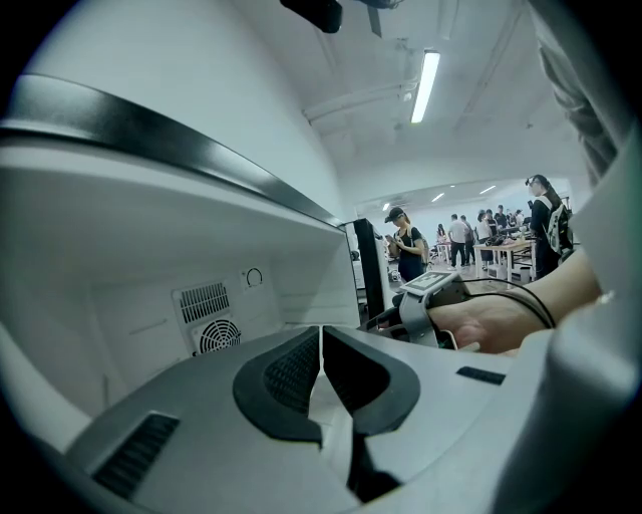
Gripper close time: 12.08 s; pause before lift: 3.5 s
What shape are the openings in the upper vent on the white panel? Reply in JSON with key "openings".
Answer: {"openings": "narrow slots"}
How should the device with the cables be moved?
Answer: Gently, without tugging its cables
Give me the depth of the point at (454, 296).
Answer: Approx. 0.16 m
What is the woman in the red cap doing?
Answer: Her cap is black, not red, and she seems to be looking at something in her hands.
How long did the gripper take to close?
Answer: 12.08 s
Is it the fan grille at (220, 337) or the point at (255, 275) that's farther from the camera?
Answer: The point at (255, 275)
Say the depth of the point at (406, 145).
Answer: Approx. 2.45 m
